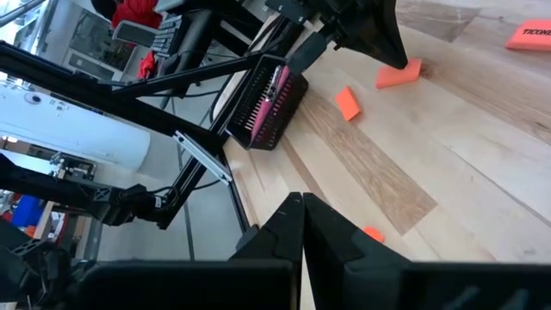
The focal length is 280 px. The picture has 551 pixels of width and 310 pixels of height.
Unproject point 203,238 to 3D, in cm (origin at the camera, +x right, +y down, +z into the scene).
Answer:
(-58.7, 67.3, 226.7)

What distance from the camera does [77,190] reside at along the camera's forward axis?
554 mm

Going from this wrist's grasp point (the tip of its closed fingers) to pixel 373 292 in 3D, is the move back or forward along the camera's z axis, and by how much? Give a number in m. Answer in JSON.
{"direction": "back", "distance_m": 0.065}

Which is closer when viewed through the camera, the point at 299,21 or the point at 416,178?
the point at 416,178

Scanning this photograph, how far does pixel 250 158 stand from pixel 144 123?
8.46 inches

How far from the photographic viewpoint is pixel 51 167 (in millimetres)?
4391

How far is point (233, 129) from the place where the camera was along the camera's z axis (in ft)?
1.660

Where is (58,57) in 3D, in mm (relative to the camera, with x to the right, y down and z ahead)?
(-3770, -1716, 4818)

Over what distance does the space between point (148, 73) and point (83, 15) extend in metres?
5.152

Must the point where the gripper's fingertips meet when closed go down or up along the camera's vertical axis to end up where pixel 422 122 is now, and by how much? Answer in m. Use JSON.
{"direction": "up", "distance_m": 0.054}

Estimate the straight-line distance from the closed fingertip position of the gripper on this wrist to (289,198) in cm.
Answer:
1.3

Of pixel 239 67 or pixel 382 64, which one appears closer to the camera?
pixel 382 64

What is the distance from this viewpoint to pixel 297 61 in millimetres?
279

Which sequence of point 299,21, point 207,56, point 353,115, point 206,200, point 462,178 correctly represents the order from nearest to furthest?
1. point 462,178
2. point 353,115
3. point 299,21
4. point 207,56
5. point 206,200

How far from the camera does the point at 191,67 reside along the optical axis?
2.991 ft

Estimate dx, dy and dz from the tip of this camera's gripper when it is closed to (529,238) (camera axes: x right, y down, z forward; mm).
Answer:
(174, 41, 93)

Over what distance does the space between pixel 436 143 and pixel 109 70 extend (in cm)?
614.4

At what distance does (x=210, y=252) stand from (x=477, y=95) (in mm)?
2135

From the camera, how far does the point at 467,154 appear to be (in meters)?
0.251

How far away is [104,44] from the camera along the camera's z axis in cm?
509.8

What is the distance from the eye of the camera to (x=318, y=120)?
1.364 ft

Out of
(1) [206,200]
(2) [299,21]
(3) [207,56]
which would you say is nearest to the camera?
(2) [299,21]

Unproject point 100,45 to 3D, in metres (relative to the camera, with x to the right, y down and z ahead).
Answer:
(-3.211, -2.026, 5.072)

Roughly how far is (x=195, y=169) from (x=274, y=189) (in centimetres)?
28.8

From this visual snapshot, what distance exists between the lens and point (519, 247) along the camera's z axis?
205 millimetres

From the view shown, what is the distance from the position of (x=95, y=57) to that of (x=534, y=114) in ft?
20.467

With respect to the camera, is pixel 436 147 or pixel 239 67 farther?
pixel 239 67
